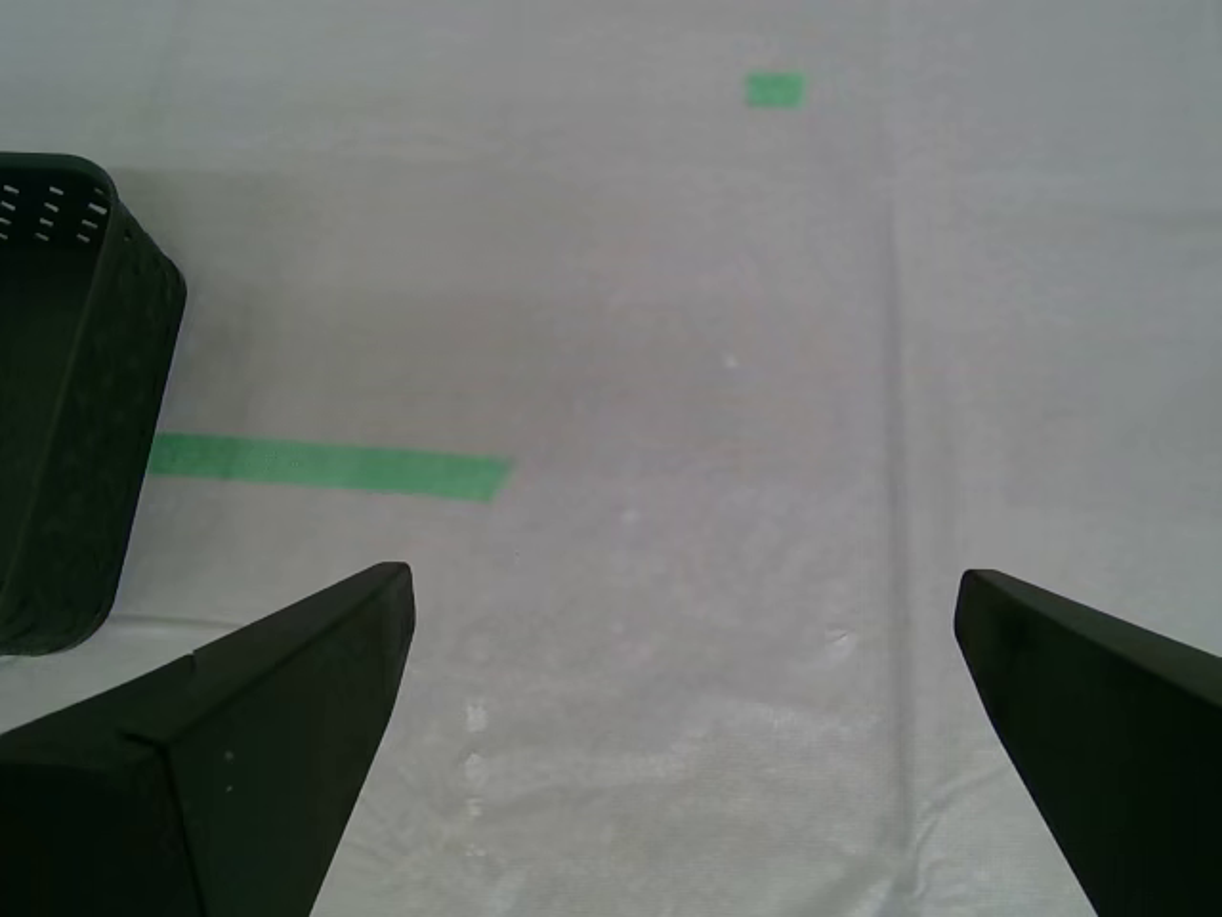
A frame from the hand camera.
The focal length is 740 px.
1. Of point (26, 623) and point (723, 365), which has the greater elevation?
Point (26, 623).
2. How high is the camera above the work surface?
11.8 inches.
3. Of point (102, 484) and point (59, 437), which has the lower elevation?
Point (102, 484).
